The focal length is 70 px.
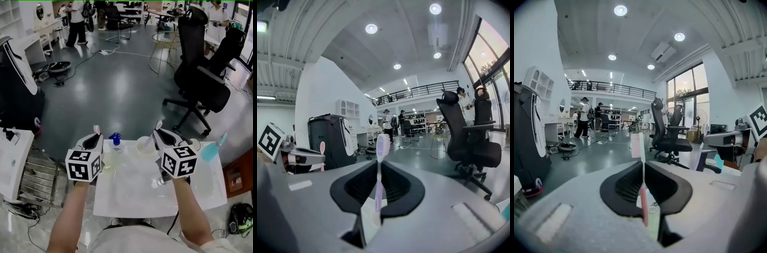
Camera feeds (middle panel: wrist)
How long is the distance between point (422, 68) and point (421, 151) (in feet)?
19.583

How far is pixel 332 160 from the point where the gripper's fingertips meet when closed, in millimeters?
1229

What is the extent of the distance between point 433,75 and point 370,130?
6111 millimetres

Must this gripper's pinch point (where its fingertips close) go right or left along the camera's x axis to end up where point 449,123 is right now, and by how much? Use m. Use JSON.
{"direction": "right", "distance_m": 0.665}

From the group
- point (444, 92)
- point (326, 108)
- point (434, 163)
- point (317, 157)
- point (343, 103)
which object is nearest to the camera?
point (317, 157)

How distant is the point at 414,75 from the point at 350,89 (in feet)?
16.990

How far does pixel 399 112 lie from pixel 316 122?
5.483 meters

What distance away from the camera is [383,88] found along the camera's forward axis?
6.938m

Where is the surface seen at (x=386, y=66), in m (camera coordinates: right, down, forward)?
(0.256, -4.733, 4.954)

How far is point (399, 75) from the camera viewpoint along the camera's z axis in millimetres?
5266

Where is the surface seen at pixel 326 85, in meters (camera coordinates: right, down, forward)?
(-1.872, -1.341, 1.875)

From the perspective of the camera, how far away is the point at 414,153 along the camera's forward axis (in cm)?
185.9

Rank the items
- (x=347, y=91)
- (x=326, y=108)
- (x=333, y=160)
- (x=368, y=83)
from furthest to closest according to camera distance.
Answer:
(x=368, y=83) → (x=347, y=91) → (x=326, y=108) → (x=333, y=160)

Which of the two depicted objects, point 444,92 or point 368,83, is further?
point 368,83

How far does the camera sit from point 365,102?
3.784m

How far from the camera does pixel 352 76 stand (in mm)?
5549

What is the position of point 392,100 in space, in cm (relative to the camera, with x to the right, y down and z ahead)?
(76.8, -223.0, 629.7)

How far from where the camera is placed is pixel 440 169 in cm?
94.4

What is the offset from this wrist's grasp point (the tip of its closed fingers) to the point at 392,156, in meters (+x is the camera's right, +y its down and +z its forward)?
(0.259, 0.709, 1.707)

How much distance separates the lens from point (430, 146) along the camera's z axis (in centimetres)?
212.6

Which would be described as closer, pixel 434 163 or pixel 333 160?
pixel 333 160

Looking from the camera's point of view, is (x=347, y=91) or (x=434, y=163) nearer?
(x=434, y=163)

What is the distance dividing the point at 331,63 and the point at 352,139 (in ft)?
10.281

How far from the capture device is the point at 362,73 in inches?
212.84

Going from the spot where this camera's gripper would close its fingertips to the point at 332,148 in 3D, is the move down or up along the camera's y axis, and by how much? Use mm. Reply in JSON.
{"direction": "down", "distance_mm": 293}

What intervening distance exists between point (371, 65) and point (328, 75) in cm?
423.1

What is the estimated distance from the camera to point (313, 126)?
96.8 centimetres
